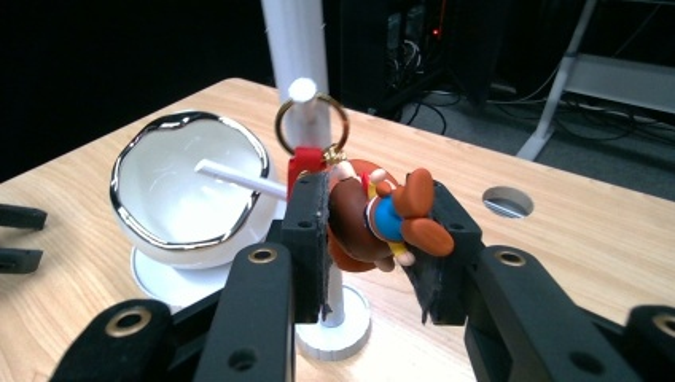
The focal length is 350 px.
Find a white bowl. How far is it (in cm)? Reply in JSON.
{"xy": [190, 217], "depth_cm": 31.8}
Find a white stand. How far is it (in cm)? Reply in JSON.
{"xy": [331, 339], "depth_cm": 24.8}
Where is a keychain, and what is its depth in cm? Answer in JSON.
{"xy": [381, 220], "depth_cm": 9.0}
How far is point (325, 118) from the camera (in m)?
0.129
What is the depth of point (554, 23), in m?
1.560
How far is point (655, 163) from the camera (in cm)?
138.5
